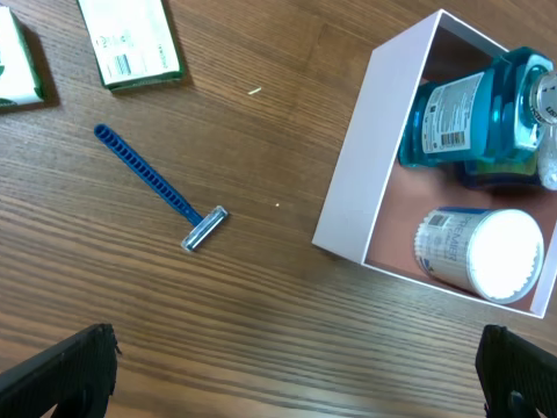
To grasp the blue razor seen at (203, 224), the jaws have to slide left.
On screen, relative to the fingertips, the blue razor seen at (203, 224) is higher.
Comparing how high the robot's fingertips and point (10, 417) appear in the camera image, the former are higher.
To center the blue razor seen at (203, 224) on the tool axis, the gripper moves 7.5 cm to the left and 7.0 cm down.
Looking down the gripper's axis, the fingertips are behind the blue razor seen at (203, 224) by 19.3 cm.
